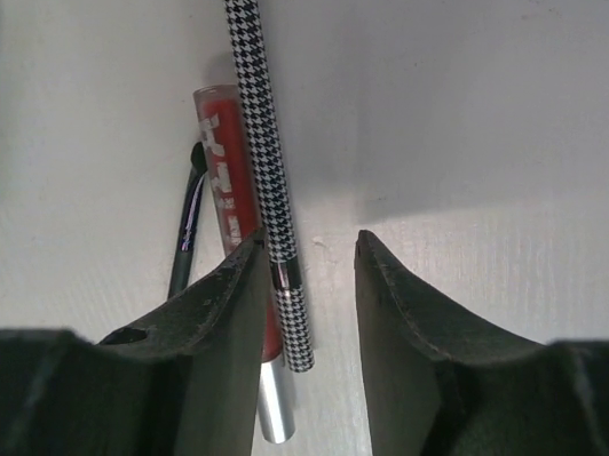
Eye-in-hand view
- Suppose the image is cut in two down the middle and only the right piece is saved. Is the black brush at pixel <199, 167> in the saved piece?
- No
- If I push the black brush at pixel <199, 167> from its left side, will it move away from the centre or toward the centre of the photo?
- Toward the centre
